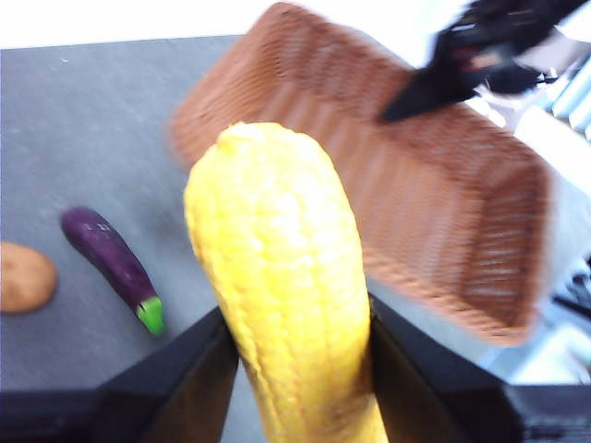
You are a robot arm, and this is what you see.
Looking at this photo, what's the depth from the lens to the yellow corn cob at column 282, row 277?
8.7cm
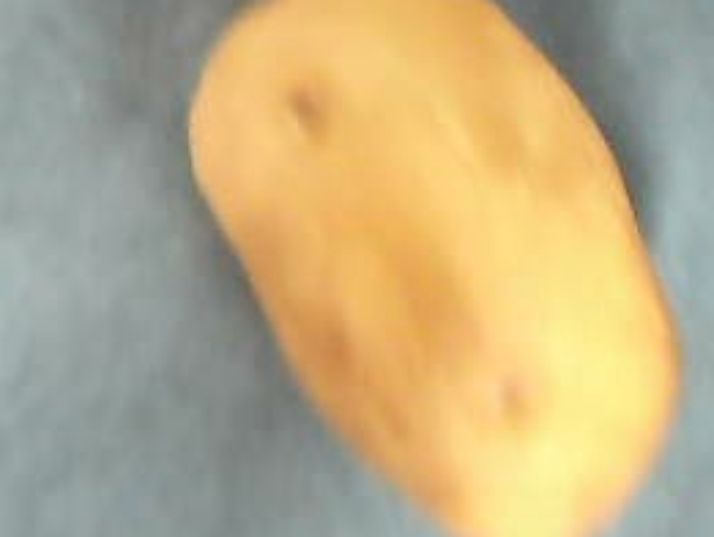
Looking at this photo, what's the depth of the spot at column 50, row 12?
21.5cm
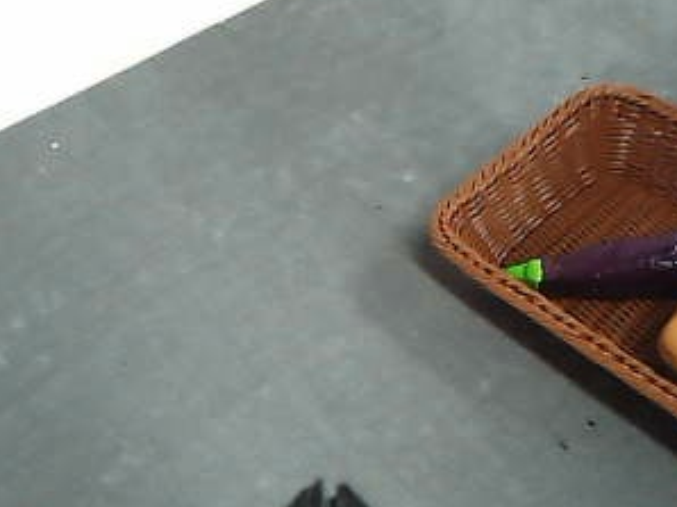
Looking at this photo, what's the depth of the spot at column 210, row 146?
85.9cm
